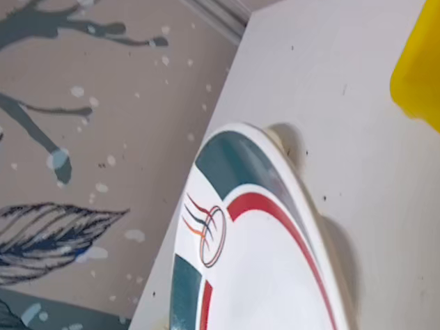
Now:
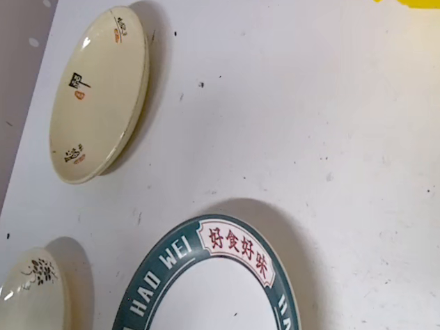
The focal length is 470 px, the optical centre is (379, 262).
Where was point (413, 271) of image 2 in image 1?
out of view
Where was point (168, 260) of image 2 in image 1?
out of view
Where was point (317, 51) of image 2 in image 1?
[422, 188]
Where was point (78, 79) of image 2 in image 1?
hidden
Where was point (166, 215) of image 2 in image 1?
hidden
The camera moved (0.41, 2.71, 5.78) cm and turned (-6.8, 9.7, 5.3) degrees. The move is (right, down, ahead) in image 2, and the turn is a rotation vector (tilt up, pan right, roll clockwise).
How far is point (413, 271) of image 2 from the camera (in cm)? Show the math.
Same point in image 1: out of view, so can't triangulate
Estimated depth ≈ 22.9 cm
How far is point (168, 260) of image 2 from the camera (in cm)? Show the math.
Same point in image 1: out of view, so can't triangulate
Estimated depth ≈ 32.1 cm
